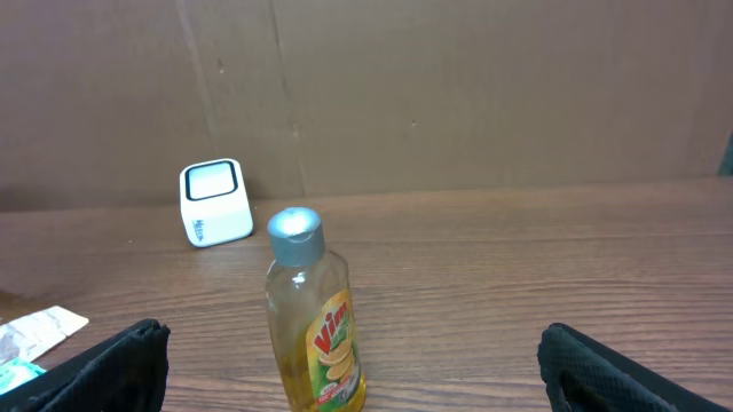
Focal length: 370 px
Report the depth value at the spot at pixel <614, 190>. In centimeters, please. 56.5 cm
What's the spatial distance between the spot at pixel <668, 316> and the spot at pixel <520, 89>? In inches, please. 13.7 in
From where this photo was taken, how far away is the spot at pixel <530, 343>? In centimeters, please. 31.9 cm
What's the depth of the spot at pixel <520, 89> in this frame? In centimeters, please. 54.4 cm
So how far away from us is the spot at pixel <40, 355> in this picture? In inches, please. 14.2 in
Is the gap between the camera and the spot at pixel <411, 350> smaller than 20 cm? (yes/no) no
